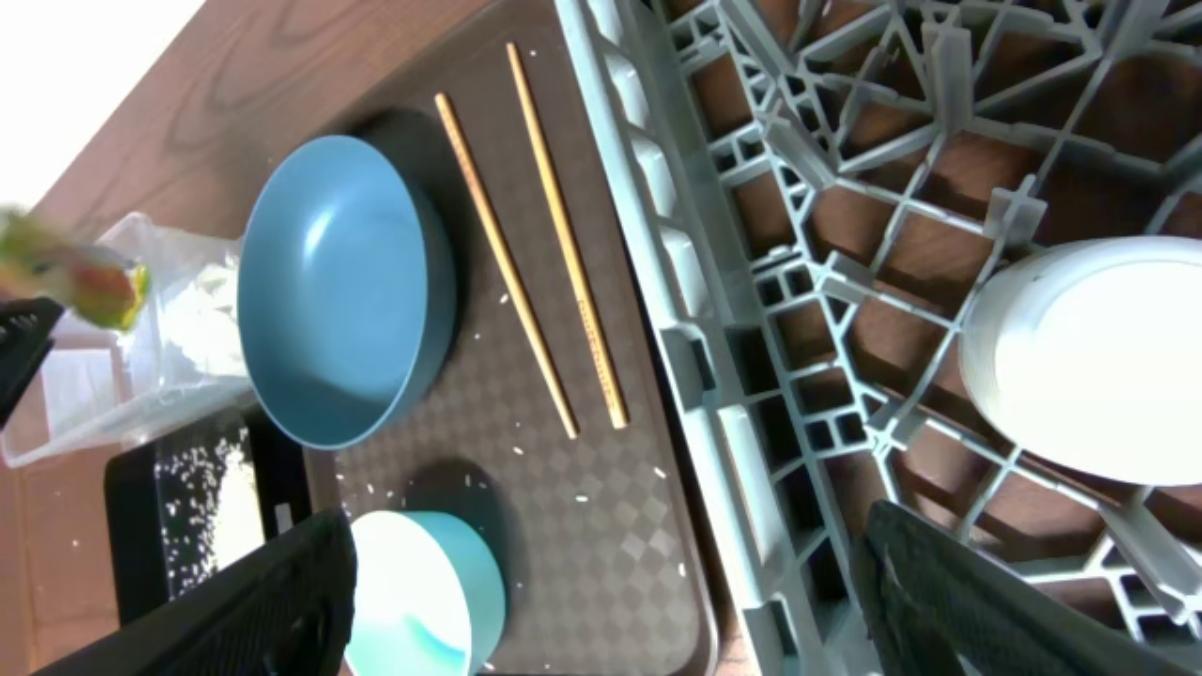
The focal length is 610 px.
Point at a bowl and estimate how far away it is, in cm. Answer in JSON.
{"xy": [348, 269], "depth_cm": 44.6}
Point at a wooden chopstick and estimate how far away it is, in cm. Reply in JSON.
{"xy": [498, 245], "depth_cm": 37.0}
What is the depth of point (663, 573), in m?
0.315
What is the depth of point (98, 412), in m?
0.612
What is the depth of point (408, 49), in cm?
42.6
